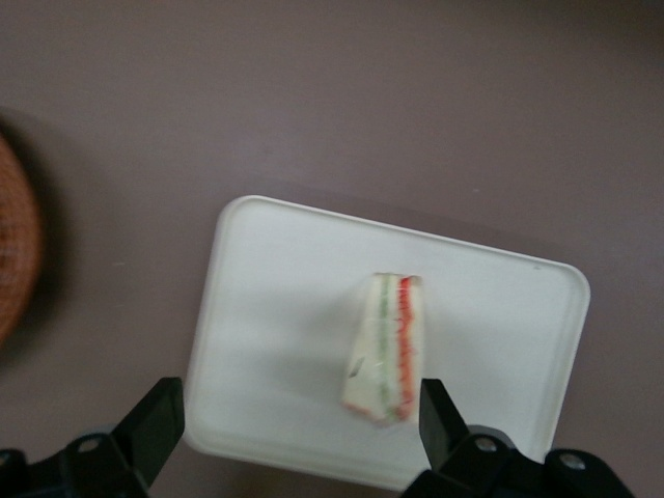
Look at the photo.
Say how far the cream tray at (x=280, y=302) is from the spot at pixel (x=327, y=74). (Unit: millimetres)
That's roughly 231 millimetres.

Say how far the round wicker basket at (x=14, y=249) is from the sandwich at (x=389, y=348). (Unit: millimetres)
That's roughly 353 millimetres.

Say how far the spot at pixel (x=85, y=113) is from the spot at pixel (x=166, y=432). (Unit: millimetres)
That's roughly 376 millimetres.

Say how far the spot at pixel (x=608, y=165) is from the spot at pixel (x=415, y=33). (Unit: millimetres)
That's roughly 235 millimetres.

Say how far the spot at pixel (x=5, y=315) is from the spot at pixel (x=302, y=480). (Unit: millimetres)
That's roughly 319 millimetres.

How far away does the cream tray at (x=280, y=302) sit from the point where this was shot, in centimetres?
40.5 centimetres, roughly.

